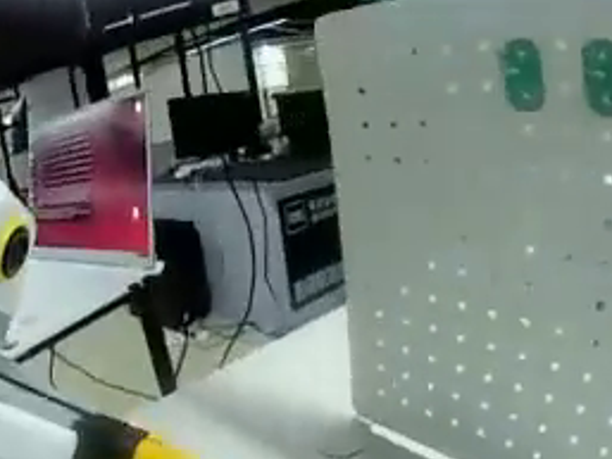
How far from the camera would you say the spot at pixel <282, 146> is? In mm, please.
Approximately 3432 mm

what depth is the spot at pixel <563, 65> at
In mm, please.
Approximately 261 mm

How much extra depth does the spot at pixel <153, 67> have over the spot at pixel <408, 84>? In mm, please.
Approximately 4998 mm

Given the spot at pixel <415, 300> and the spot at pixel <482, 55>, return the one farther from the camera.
The spot at pixel <415, 300>

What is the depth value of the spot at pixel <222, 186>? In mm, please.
Approximately 2447 mm

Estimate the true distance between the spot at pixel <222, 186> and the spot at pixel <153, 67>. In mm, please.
Approximately 3567 mm

